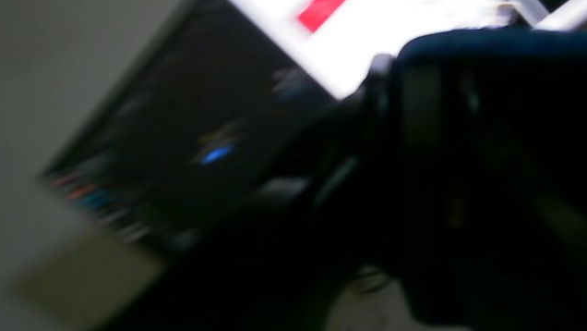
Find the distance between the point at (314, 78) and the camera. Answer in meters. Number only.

0.643

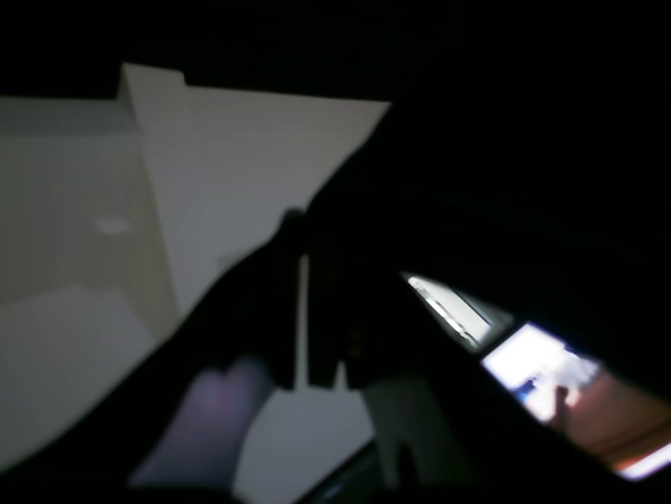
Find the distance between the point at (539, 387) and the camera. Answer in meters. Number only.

0.672

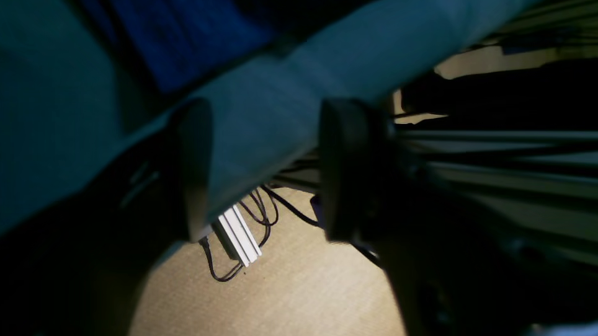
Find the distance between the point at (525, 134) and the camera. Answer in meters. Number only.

0.256

